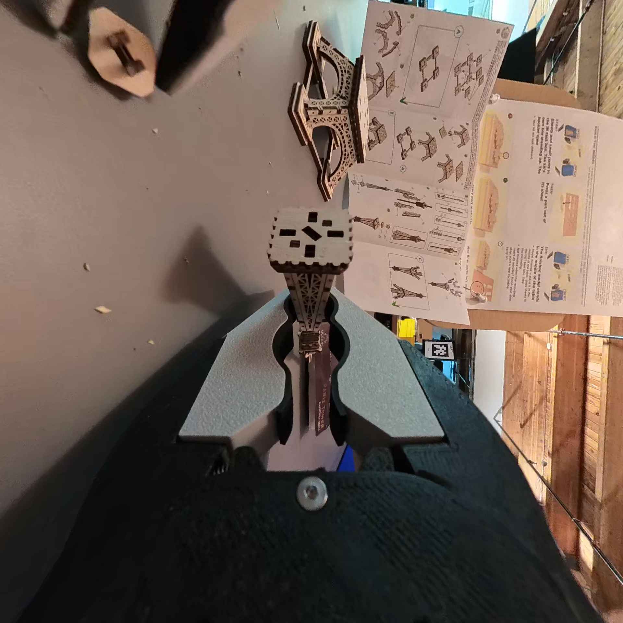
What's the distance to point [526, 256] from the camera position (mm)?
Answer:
368 millimetres
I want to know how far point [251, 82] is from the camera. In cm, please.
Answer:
13 centimetres
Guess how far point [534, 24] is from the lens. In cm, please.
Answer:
469 centimetres
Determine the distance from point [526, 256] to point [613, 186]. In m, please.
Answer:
0.18 metres
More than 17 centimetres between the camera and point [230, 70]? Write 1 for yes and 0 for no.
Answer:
0
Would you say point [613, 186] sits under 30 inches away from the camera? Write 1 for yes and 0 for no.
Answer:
1
